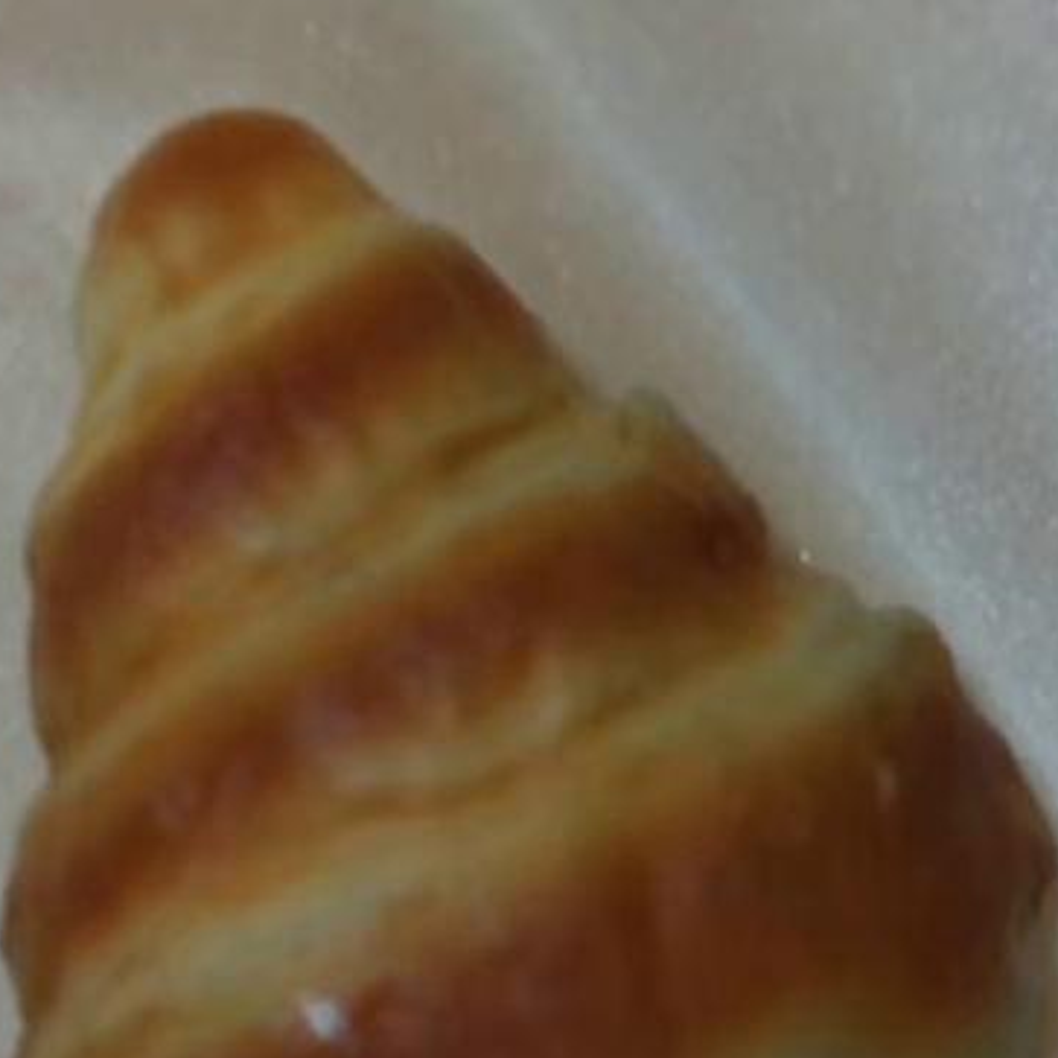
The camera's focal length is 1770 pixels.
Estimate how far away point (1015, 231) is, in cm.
15.1
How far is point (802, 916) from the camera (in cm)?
11.2
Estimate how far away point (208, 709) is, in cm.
11.7
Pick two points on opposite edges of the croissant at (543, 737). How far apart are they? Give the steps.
Real size ~ 6.9 cm
Opposite edges: (40, 726), (1004, 748)
Size in pixels = sqrt((1004 - 40)**2 + (748 - 726)**2) = 964 px
